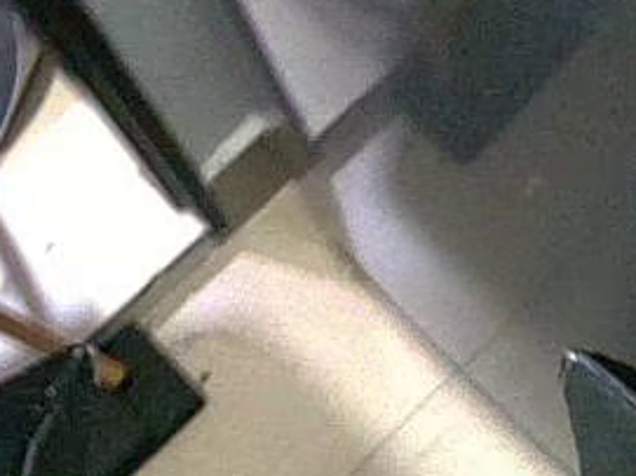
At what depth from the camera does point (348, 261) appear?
0.892 meters

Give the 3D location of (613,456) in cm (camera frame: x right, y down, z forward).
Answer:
(3.1, 2.3, 10.1)

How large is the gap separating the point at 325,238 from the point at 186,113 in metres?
0.183

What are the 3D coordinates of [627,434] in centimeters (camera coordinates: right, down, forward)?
(3.1, 2.0, 9.7)

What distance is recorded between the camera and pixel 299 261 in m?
0.911

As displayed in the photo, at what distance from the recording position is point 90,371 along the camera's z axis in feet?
0.355

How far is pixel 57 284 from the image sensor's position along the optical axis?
0.951 meters

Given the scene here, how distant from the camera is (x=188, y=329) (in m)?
0.903

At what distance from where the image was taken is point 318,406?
83.6cm

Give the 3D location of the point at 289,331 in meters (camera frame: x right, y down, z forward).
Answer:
(-0.027, 0.087, 0.877)

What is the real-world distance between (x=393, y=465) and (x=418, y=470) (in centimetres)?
2.2

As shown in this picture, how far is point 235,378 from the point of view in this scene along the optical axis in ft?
2.843

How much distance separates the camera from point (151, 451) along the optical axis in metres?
0.837

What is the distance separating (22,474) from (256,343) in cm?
80.4

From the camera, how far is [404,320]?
2.812 ft
